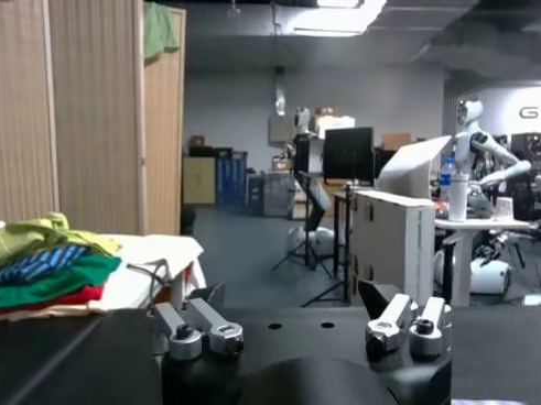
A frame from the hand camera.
> What distance separates point (268, 195) from the camera? Tell me briefly.
About 21.6 feet.
> Measure point (489, 84) to point (241, 300), straight line. Tell me briefly.
It's about 21.5 feet.
> Say how far point (479, 52) is from point (268, 195). Tell me briefly.
The distance is about 15.7 feet.
